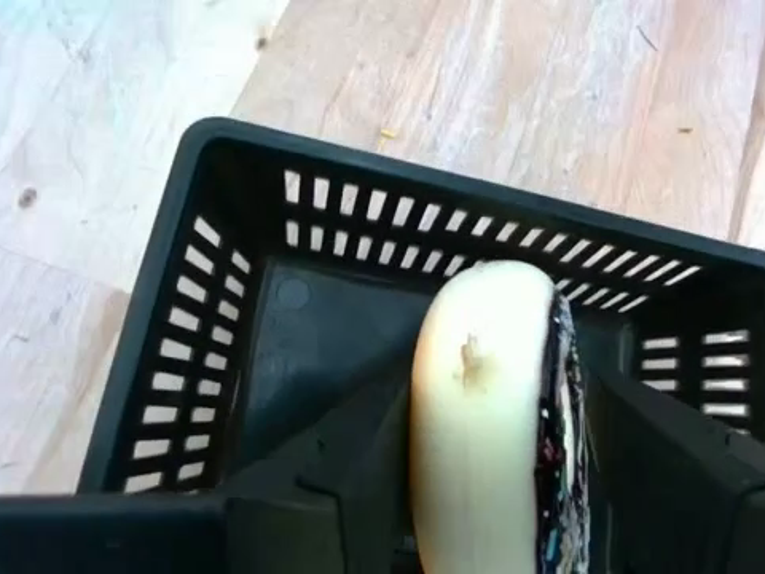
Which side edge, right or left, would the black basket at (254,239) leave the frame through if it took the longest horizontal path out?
Right
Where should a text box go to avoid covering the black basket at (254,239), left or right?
Right
